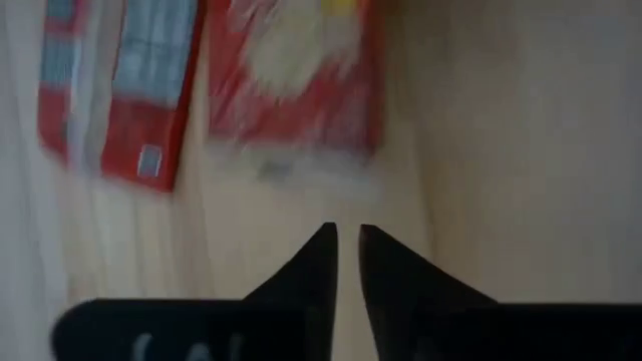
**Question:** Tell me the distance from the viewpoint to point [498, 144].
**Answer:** 13.1 cm

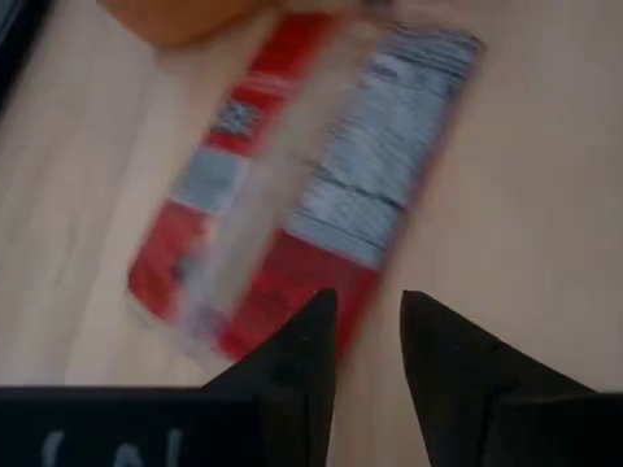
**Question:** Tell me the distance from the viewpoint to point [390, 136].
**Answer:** 15.8 cm

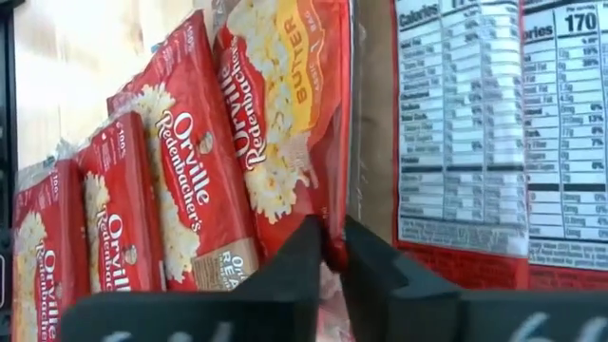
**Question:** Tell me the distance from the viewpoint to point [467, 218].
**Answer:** 9.4 cm

